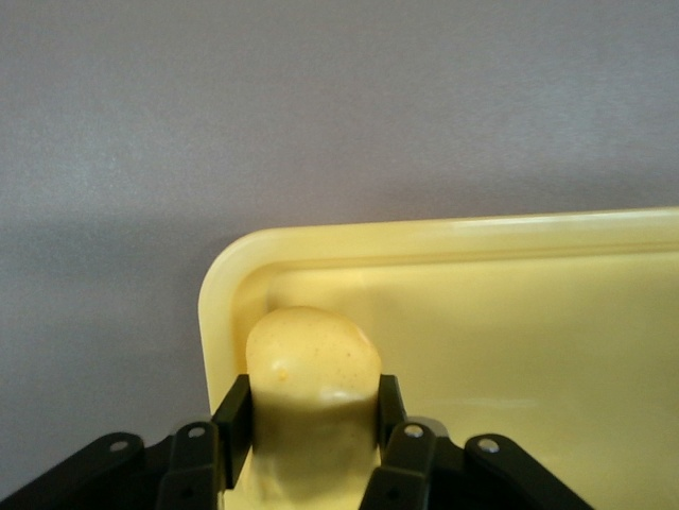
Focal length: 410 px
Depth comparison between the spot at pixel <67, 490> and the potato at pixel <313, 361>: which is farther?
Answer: the potato at pixel <313, 361>
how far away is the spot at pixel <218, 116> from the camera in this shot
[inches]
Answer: 7.7 in
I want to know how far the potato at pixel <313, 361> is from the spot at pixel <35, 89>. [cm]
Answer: 19.0 cm
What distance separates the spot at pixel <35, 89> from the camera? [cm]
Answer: 19.7 cm
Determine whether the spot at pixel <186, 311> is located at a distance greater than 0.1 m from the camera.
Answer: yes
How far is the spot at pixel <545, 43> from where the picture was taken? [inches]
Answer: 7.3 in
